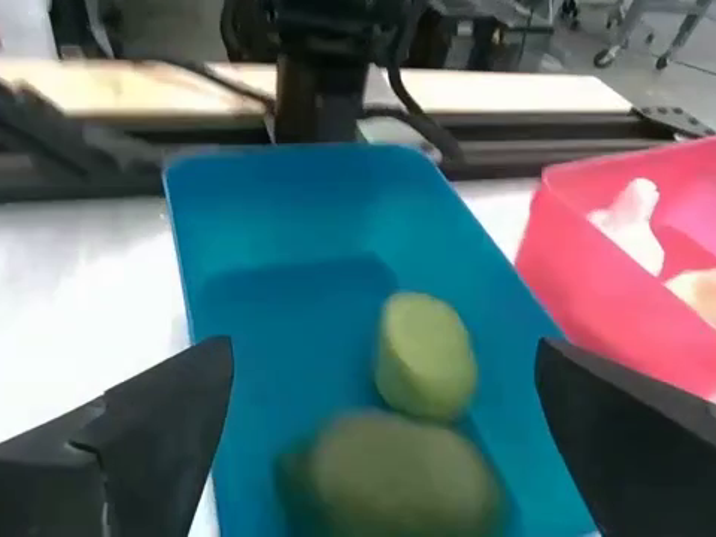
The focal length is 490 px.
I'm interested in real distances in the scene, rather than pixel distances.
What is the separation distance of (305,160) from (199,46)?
2.384 meters

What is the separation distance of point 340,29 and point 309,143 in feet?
0.234

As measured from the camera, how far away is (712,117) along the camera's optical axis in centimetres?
277.3

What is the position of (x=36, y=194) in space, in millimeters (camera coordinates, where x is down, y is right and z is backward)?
(-40, -175, -256)

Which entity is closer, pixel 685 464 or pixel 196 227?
pixel 685 464

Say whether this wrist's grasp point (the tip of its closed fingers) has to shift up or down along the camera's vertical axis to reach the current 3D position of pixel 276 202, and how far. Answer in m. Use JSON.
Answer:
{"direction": "up", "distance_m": 0.051}

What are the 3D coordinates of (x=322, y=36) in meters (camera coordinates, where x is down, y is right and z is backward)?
(-0.122, -0.019, -0.255)

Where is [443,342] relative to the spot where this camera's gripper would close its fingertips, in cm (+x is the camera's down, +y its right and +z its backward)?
(0.9, 2.6, -7.8)

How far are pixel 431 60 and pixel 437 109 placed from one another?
64.99 inches

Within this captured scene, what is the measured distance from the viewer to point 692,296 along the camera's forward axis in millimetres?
233

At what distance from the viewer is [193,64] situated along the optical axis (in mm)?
395

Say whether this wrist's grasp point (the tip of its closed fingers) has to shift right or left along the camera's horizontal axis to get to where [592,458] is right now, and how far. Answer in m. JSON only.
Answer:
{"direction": "right", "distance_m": 0.035}

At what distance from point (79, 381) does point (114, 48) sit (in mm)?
2360

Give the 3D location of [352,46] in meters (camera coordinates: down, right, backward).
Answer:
(-0.121, -0.003, -0.264)

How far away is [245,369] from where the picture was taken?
0.690 feet

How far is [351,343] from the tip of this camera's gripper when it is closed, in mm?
123

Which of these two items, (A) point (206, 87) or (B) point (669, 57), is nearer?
(A) point (206, 87)

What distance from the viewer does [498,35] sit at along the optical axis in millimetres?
1820

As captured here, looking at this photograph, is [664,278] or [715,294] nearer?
[715,294]

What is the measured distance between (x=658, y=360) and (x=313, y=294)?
6.23 inches

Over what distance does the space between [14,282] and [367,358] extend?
6.78 inches

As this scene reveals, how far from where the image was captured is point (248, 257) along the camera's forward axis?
0.816ft

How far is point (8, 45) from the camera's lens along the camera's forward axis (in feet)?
5.287

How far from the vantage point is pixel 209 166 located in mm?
211

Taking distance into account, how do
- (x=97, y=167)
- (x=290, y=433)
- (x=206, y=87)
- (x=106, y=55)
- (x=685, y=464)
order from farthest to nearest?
1. (x=106, y=55)
2. (x=206, y=87)
3. (x=97, y=167)
4. (x=290, y=433)
5. (x=685, y=464)

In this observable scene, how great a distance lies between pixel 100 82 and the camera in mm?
367

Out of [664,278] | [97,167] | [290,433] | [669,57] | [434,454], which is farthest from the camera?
[669,57]
